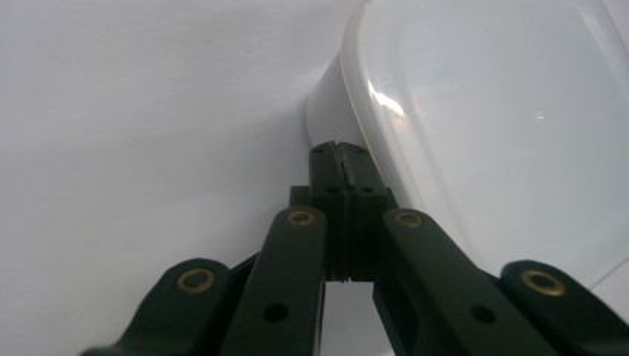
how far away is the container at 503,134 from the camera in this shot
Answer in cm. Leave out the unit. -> 15.7
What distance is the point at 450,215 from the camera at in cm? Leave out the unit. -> 12.4
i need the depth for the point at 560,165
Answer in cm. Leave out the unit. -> 17.2
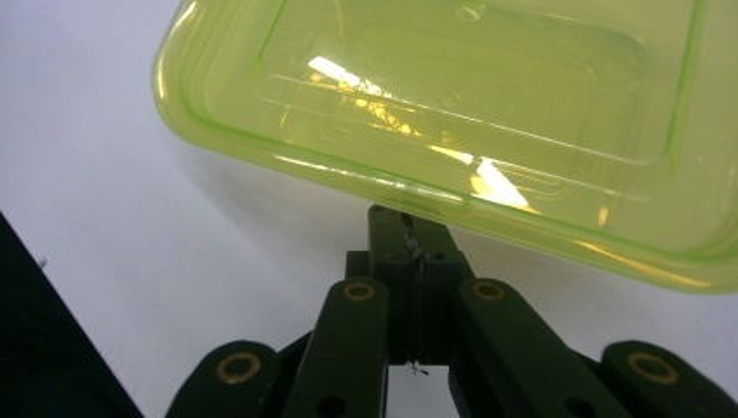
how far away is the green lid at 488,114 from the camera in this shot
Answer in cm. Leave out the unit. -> 13.6
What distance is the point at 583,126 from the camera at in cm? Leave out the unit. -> 12.9
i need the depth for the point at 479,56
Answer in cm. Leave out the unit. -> 14.4
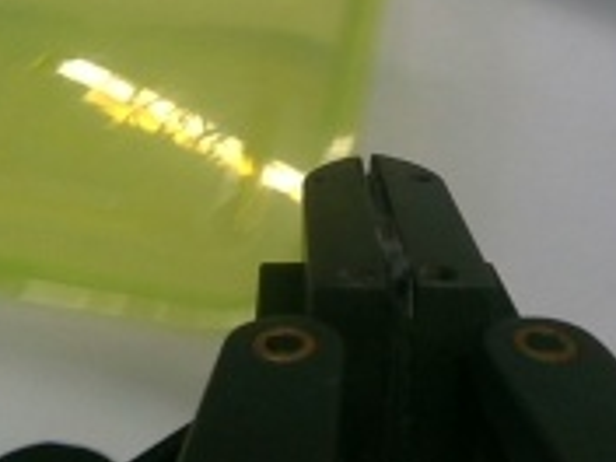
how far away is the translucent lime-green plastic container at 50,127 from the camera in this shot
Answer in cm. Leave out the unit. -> 22.5
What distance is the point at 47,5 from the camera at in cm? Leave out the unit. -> 23.7
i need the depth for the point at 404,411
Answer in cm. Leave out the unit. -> 7.9
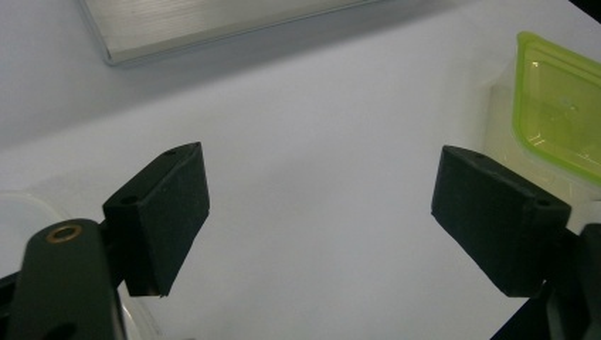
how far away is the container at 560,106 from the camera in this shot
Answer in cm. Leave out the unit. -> 28.3
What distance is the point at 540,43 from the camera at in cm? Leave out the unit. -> 28.4
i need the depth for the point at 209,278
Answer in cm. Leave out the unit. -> 18.4
